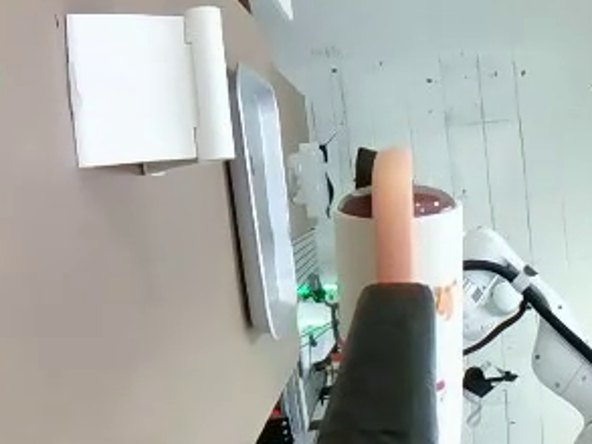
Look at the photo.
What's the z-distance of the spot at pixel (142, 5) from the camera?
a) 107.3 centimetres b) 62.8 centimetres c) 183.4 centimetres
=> b
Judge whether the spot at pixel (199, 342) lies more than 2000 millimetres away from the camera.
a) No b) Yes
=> a
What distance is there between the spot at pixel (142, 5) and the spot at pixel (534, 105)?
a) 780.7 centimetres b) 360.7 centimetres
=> b
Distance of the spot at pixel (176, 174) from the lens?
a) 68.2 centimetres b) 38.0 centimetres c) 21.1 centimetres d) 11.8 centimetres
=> a
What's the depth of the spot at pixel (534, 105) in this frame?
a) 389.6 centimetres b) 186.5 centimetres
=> a
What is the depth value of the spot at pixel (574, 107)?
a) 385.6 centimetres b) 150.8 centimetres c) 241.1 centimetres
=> a
